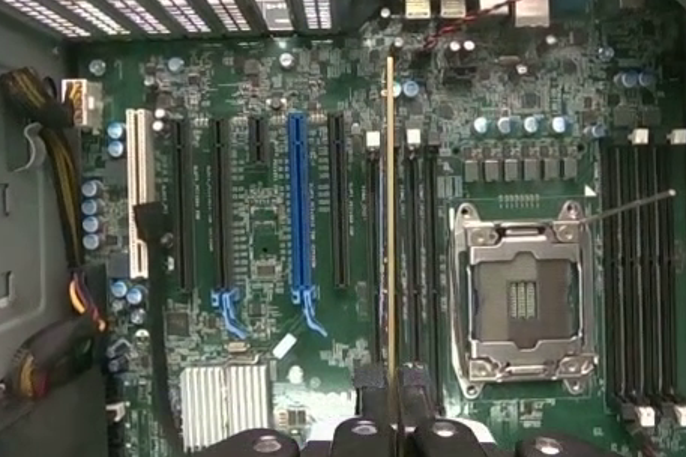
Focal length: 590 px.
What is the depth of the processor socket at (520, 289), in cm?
31.5
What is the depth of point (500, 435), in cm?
31.7
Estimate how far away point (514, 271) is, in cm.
31.6
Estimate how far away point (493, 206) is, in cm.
31.8
